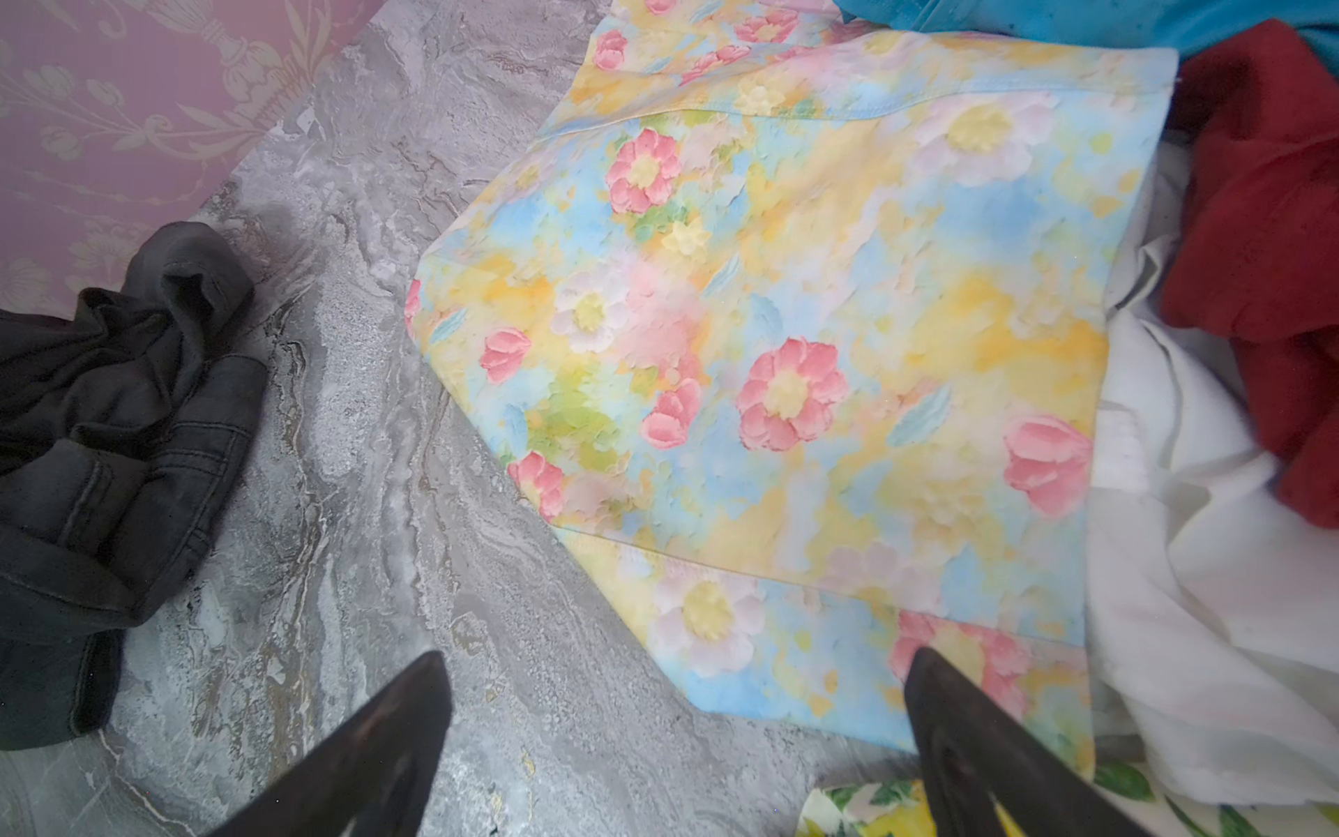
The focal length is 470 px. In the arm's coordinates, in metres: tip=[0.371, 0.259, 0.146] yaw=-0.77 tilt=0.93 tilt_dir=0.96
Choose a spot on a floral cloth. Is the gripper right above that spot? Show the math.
Floral cloth: pixel (755, 315)
Spot straight below the gripper: (723, 660)
Error right in the image: about 0.026 m
Error up in the image: about 0.140 m
Image right, in the arm's axes = (cos(yaw), sin(yaw)) = (cos(-0.77), sin(-0.77)) = (0.718, -0.696)
Image up, in the arm's axes = (-sin(yaw), cos(yaw)) = (0.696, 0.718)
Move = error right * image right + error up * image up = 0.026 * (0.718, -0.696) + 0.140 * (0.696, 0.718) = (0.116, 0.082) m
Goal = tip + move = (0.371, 0.259) + (0.116, 0.082) = (0.487, 0.341) m
Distance to move = sqrt(0.116^2 + 0.082^2) = 0.142 m
Lined up (within 0.02 m)? 0.142 >= 0.02, so no
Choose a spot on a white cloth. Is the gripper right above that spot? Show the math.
White cloth: pixel (1211, 570)
Spot straight below the gripper: (723, 660)
Error right in the image: about 0.181 m
Error up in the image: about 0.026 m
Image right, in the arm's axes = (cos(yaw), sin(yaw)) = (cos(-0.77), sin(-0.77)) = (0.718, -0.696)
Image up, in the arm's axes = (-sin(yaw), cos(yaw)) = (0.696, 0.718)
Move = error right * image right + error up * image up = 0.181 * (0.718, -0.696) + 0.026 * (0.696, 0.718) = (0.148, -0.107) m
Goal = tip + move = (0.371, 0.259) + (0.148, -0.107) = (0.519, 0.152) m
Distance to move = sqrt(0.148^2 + (-0.107)^2) = 0.183 m
Lined up (within 0.02 m)? 0.183 >= 0.02, so no
